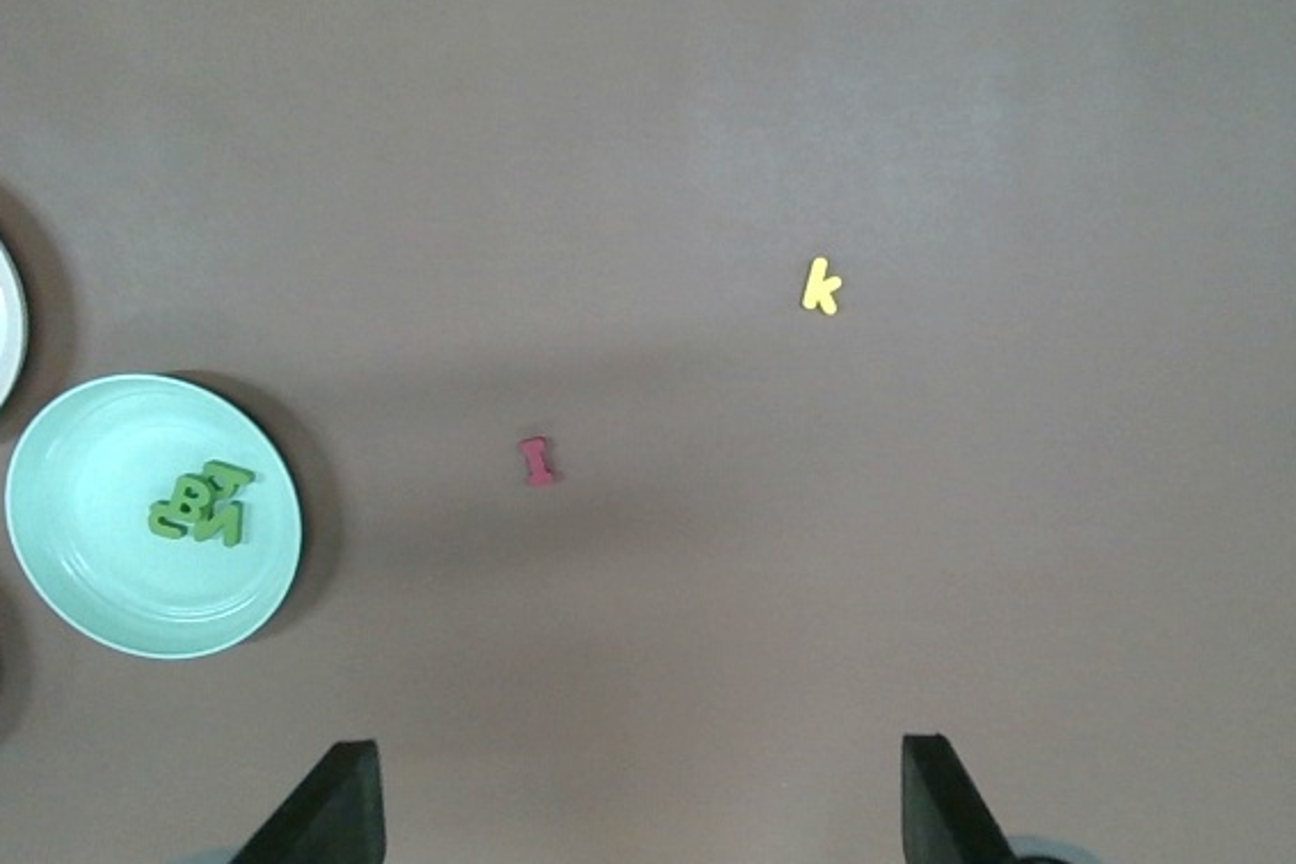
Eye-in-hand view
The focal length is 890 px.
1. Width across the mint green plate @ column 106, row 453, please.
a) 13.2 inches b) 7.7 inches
b) 7.7 inches
